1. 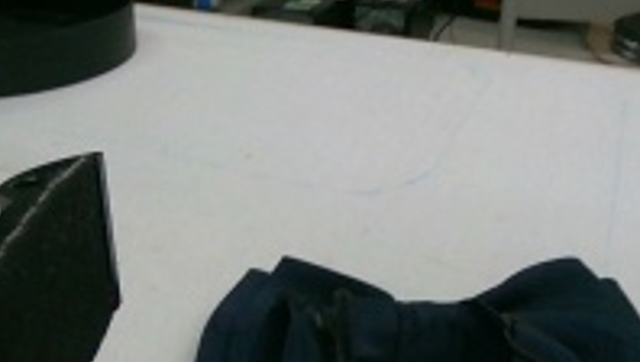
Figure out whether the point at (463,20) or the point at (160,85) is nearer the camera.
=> the point at (160,85)
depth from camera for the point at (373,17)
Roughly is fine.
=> 183 cm
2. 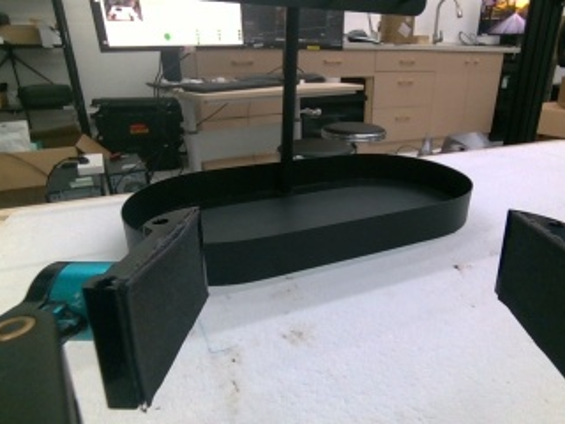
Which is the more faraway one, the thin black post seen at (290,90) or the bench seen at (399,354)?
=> the thin black post
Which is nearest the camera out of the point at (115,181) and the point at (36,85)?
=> the point at (115,181)
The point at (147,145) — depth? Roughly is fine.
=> 280 cm
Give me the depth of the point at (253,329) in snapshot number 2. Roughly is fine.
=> 21 cm
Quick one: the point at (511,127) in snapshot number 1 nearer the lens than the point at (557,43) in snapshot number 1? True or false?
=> true
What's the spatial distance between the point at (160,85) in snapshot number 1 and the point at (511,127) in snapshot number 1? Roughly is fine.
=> 19 cm
